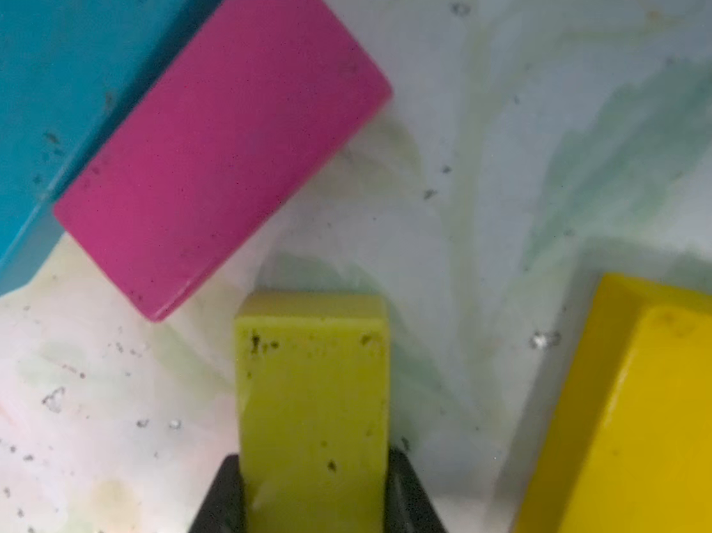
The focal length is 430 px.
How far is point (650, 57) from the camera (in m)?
0.07
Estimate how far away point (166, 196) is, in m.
0.07
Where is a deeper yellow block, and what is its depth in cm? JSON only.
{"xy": [699, 376], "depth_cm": 7.0}
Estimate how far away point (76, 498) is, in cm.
11.2
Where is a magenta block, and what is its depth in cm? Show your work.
Pixel: (273, 87)
Edge pixels: (159, 79), (283, 203)
Span in pixels = √((283 - 159)² + (203 - 79)²) = 175 px
True span ≈ 2.8 cm
Depth = focal length × true span / span in pixels = 430 × 2.8 / 175 = 6.9 cm
